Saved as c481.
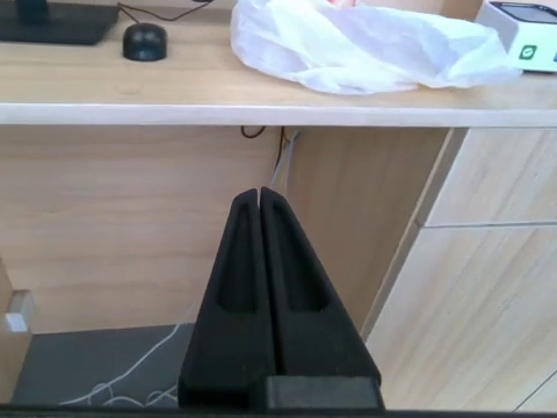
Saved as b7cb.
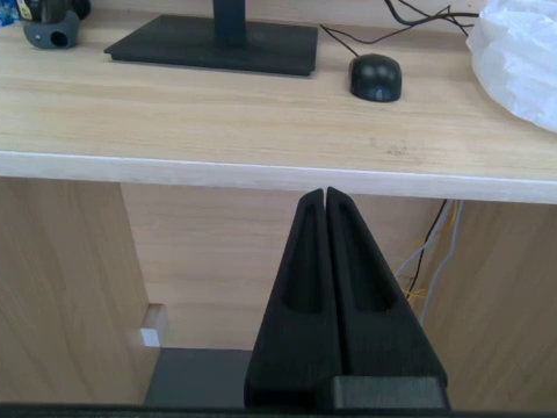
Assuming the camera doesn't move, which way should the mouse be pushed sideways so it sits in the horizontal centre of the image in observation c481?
right
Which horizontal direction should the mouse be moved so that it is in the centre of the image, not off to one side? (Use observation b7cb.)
left
